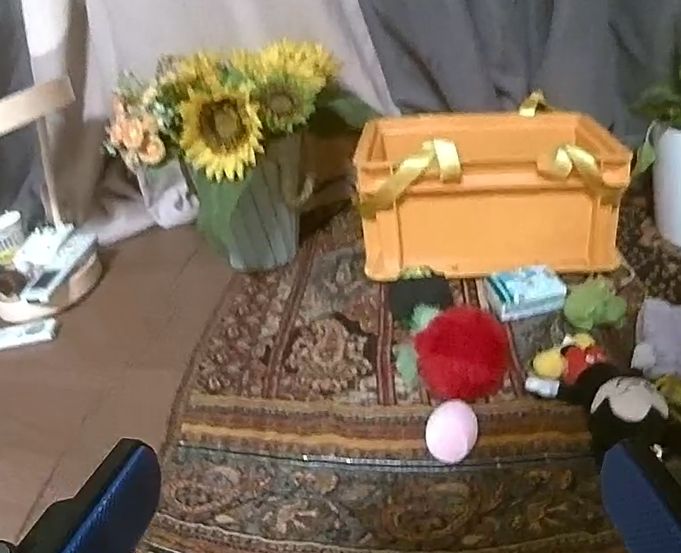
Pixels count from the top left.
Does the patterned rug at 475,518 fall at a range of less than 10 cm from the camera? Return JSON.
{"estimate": false}
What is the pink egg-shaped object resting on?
A patterned rug
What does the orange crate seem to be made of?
Hard plastic
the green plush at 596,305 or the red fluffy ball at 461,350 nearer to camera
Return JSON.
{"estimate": "red fluffy ball"}
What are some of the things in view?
Sunflowers in a bucket, an orange crate, soft toys, a pink egg-shaped object, a tissue-like packet
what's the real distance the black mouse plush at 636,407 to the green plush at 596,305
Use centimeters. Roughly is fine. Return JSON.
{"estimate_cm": 16}
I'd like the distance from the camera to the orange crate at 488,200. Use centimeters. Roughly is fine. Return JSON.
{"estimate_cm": 54}
